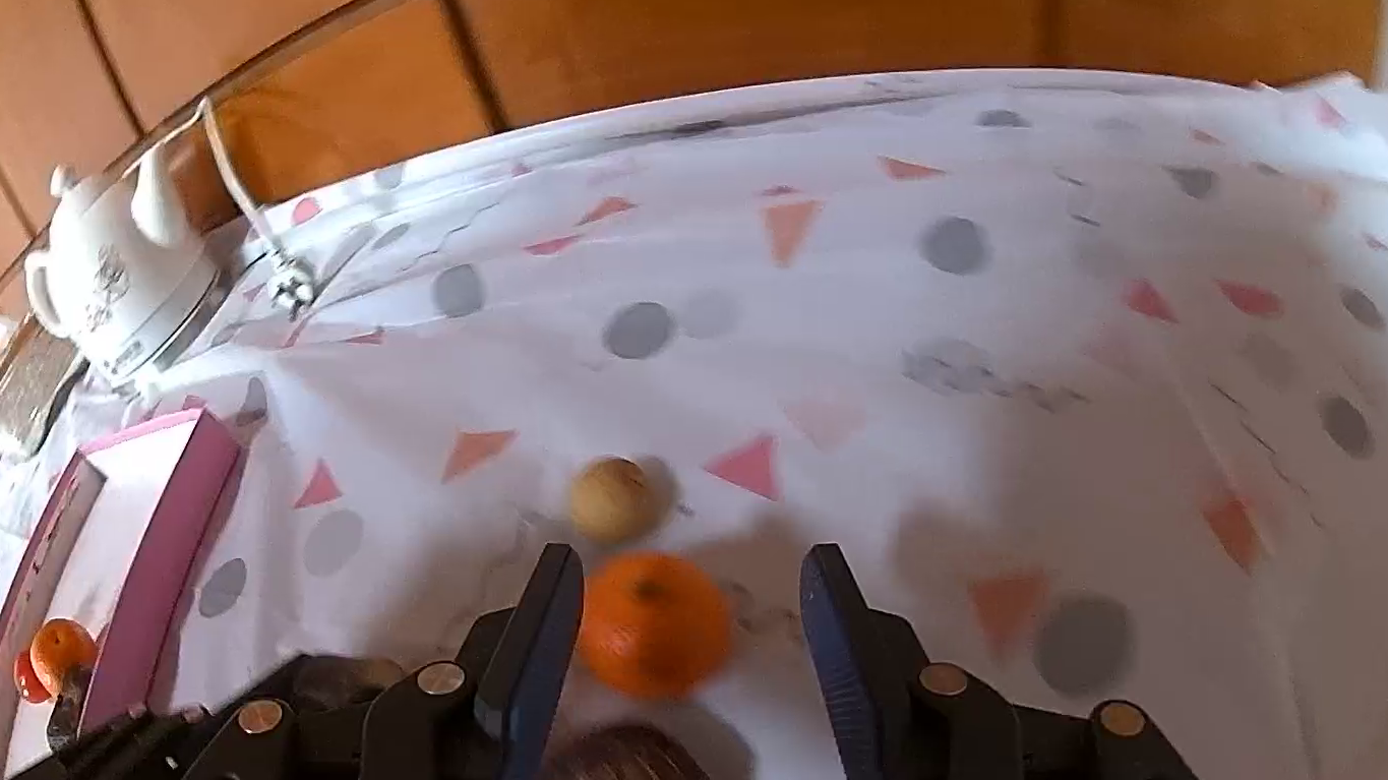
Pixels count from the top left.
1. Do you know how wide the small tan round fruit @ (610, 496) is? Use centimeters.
Best guess: 2.6 cm.
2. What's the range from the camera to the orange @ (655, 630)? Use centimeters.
Close to 13.8 cm.
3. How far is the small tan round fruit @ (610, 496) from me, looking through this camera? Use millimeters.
Somewhere near 185 mm.
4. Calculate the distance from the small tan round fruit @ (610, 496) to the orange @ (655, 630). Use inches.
approx 2.2 in
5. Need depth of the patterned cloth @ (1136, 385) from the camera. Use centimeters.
Approximately 18.4 cm.
